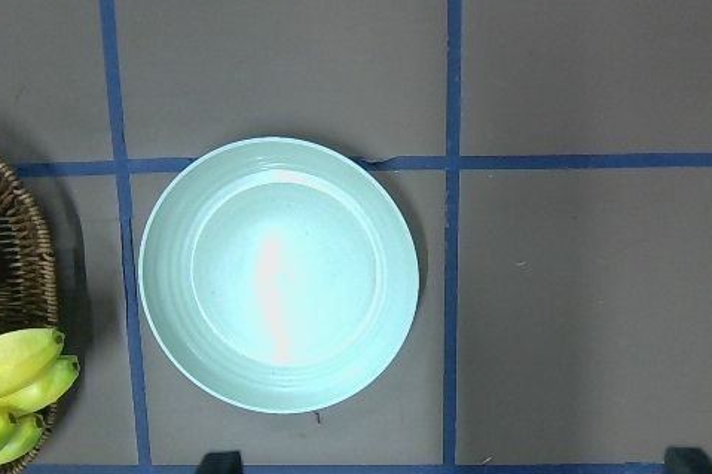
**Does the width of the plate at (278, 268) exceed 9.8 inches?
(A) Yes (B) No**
B

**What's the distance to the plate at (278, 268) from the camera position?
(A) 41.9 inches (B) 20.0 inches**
B

